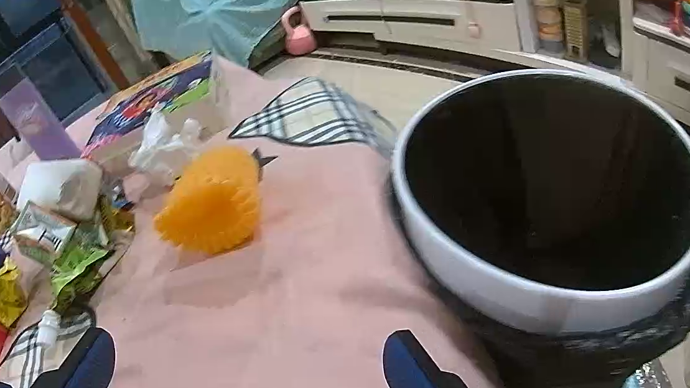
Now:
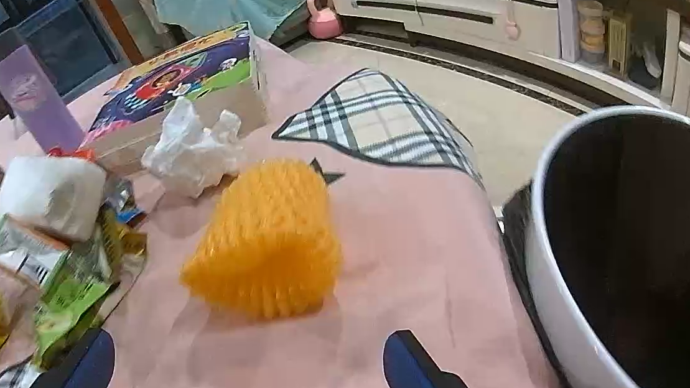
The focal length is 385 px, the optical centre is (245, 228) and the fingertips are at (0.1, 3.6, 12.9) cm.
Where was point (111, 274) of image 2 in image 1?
[108, 243]
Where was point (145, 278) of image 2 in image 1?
[133, 246]
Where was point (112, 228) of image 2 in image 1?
[108, 210]
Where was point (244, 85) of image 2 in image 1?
[205, 100]
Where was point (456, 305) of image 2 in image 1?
[343, 231]
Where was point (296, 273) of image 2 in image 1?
[228, 215]
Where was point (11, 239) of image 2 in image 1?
[33, 218]
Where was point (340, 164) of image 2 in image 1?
[274, 150]
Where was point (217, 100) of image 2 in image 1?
[185, 113]
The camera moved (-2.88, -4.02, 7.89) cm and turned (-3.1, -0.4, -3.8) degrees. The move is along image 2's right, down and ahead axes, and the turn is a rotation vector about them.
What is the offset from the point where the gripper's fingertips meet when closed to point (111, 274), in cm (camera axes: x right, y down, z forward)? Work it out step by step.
Same point in image 1: (108, 243)
Lens distortion: small
With the camera's turn undone = (108, 243) rotated by (3.1, 0.4, 3.8) degrees = (111, 213)
Disparity in y = 213 − 274 = -61 px
Pixels from centre = 213 − 228 = -15 px
Depth = (focal length × move down − pixels from centre × move ahead) / disparity = (385 × (-4.02) − (-15) × 7.89) / (-61) = (-1547.7 − (-118.35)) / (-61) = -1429.35 / (-61) = 23.4 cm
Right of the camera ≈ -8.6 cm
Down from the camera ≈ 3.0 cm
From the fingertips = (right, down, depth) − fingertips = (-8.6, 3.0, 23.4) − (0.1, 3.6, 12.9) = (-8.7, -0.6, 10.5) cm
Would closing now pinch that exact spot? no
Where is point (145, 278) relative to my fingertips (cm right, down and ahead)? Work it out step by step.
Same point in image 1: (133, 246)
Lens distortion: small
With the camera's turn undone = (133, 246) rotated by (3.1, 0.4, 3.8) degrees = (136, 218)
Disparity in y = 218 − 278 = -60 px
Pixels from centre = 218 − 228 = -10 px
Depth = (focal length × move down − pixels from centre × move ahead) / disparity = (385 × (-4.02) − (-10) × 7.89) / (-60) = (-1547.7 − (-78.9)) / (-60) = -1468.8 / (-60) = 24.5 cm
Right of the camera ≈ -6.6 cm
Down from the camera ≈ 3.3 cm
From the fingertips = (right, down, depth) − fingertips = (-6.6, 3.3, 24.5) − (0.1, 3.6, 12.9) = (-6.7, -0.3, 11.6) cm
Would closing now pinch that exact spot? no
